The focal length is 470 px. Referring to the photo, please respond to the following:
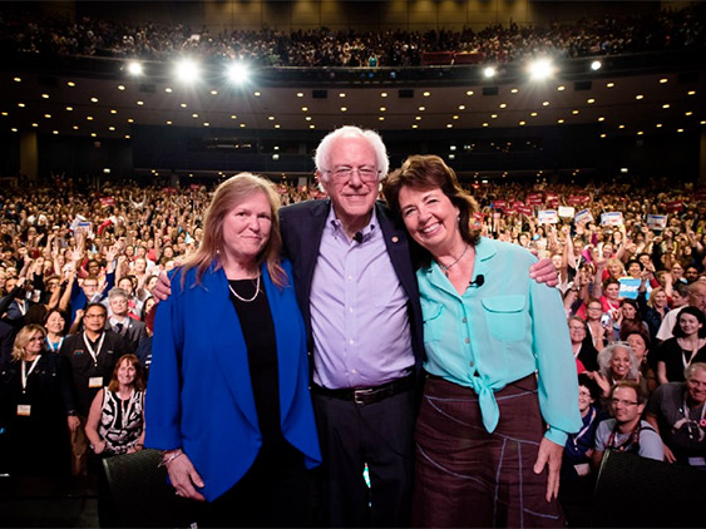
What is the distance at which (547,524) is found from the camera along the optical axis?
61.8 inches

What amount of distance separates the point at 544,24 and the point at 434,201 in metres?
23.5

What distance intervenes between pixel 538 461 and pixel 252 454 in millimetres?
957

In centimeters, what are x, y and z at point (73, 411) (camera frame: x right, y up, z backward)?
(-220, -116, -371)

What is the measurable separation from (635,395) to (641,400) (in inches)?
7.2

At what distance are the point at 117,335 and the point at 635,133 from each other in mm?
24122

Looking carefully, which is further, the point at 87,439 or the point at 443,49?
the point at 443,49

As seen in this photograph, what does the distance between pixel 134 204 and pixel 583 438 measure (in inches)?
533

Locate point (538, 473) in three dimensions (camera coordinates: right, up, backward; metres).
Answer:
(0.62, -0.70, -1.60)

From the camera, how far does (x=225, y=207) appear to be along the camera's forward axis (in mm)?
1663

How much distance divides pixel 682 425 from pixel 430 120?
60.8 feet

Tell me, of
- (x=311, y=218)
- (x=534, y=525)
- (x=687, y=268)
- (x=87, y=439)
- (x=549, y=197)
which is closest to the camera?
(x=534, y=525)

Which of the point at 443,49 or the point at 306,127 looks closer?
the point at 443,49

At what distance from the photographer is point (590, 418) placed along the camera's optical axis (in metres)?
3.41

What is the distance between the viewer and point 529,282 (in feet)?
5.47

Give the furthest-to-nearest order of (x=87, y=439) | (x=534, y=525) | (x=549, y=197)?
(x=549, y=197)
(x=87, y=439)
(x=534, y=525)

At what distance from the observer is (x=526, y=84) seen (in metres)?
16.0

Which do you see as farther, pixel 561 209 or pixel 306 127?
pixel 306 127

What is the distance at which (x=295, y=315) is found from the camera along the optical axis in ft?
5.41

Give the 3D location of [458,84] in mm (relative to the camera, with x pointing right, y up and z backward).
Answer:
(3560, 6086, -16077)

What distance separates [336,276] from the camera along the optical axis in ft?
5.88

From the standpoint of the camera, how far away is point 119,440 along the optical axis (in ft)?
11.3

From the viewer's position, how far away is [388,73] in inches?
628
